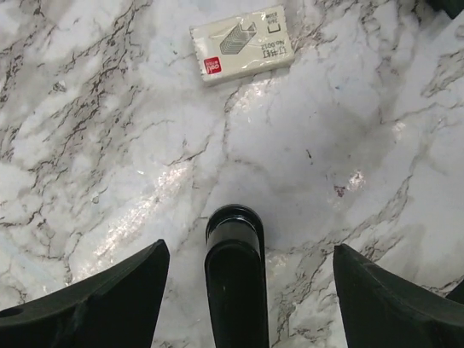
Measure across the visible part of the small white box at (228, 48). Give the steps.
Physical size ≈ 5.2 cm
Endpoints: (197, 56), (287, 34)
Size in the image = √((287 - 197)² + (56 - 34)²) = 93 px
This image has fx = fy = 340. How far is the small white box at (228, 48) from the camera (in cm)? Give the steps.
Depth = focal length × physical size / size in the image = 340 × 5.2 / 93 = 19.0 cm
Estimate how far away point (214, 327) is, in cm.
17.1
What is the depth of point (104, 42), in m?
0.196
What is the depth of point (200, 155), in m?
0.209
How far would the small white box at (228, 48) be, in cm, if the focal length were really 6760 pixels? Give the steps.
Depth = focal length × physical size / size in the image = 6760 × 5.2 / 93 = 378.0 cm
